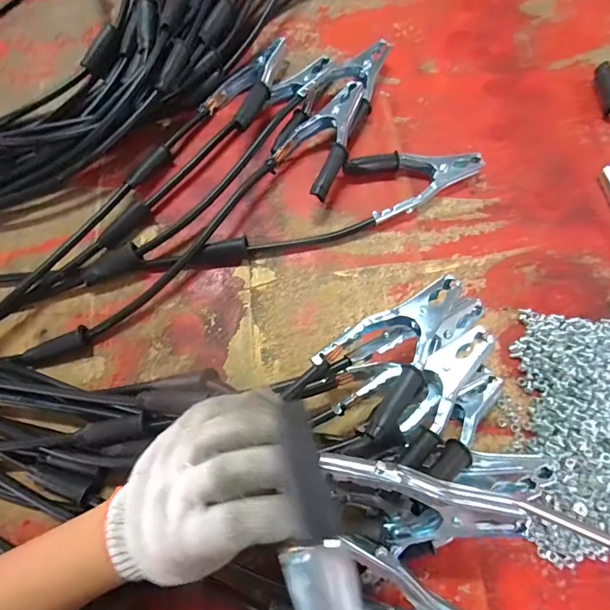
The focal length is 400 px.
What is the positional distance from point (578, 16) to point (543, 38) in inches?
2.51

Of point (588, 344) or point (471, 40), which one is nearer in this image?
point (588, 344)

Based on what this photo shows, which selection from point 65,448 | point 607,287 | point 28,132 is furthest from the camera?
point 28,132

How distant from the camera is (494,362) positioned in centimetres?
38.4

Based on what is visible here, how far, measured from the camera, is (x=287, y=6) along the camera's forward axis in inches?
21.60

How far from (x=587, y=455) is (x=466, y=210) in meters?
0.257

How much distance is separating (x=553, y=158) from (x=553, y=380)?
25.9 cm

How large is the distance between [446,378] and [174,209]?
33.7 cm

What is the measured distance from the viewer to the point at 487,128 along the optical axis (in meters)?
0.473

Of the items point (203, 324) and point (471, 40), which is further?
point (471, 40)

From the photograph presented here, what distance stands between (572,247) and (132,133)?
0.505 m

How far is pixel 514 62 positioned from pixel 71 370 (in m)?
0.625

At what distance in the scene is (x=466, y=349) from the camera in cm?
32.4

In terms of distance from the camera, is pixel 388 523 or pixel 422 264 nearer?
pixel 388 523

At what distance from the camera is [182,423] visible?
0.249m

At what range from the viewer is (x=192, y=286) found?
0.421 meters

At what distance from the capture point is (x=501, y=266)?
0.416 meters

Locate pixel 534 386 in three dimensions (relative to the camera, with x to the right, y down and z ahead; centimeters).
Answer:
(21.1, 7.5, 37.1)

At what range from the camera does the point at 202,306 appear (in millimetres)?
413

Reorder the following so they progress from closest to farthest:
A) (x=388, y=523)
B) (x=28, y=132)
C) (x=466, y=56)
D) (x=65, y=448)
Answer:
1. (x=388, y=523)
2. (x=65, y=448)
3. (x=28, y=132)
4. (x=466, y=56)

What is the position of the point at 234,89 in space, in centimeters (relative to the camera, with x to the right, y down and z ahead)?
(-8.7, -26.4, 49.5)

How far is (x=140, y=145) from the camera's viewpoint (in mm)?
481

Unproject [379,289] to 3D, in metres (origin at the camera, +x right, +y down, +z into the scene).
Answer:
(0.076, -0.016, 0.410)
